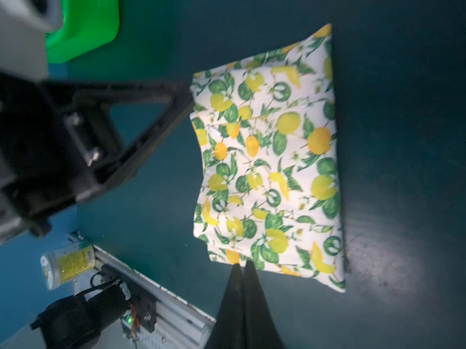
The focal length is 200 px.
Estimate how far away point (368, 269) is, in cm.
19.6
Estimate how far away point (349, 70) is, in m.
0.190
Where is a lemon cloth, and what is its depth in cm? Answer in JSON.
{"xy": [264, 115], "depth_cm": 21.6}
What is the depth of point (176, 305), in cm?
36.3
